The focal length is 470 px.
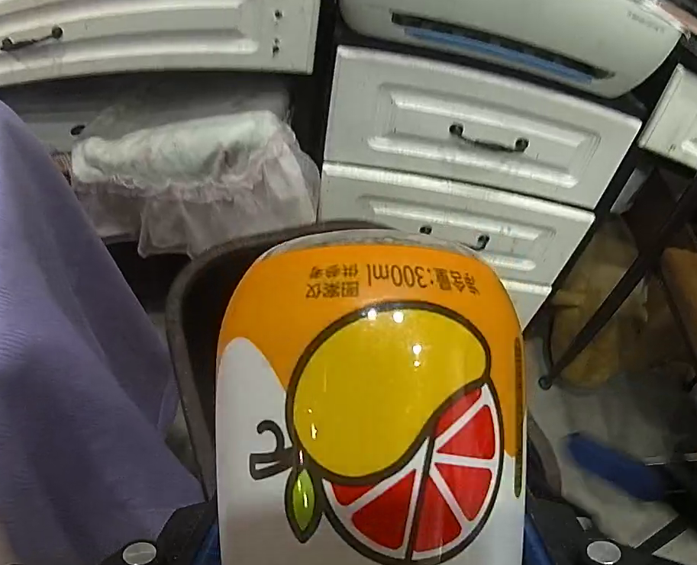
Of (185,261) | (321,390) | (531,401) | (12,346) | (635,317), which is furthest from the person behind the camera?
(531,401)

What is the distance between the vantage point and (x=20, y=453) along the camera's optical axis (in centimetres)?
9.4

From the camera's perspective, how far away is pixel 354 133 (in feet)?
1.995

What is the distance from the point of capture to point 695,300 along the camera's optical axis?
542mm

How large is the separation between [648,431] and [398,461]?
1119 millimetres

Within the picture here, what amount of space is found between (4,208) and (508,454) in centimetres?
17.9

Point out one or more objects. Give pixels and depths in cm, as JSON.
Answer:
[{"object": "orange-and-white drink bottle", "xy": [372, 495], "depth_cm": 5.9}]

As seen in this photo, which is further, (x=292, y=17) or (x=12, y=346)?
(x=292, y=17)

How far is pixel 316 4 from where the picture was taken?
0.473 meters

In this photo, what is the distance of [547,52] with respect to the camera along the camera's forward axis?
1.572 ft

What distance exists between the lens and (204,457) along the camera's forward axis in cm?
24.5

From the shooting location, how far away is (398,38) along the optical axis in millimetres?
505

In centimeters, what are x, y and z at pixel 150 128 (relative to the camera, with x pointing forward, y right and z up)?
(62.4, -29.2, 23.4)

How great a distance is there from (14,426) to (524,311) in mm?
859

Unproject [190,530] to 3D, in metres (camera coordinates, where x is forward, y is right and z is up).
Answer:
(0.074, -0.030, -0.044)

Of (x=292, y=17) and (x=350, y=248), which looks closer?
(x=350, y=248)

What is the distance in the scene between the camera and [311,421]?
0.063m

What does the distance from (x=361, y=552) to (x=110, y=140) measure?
0.719 m
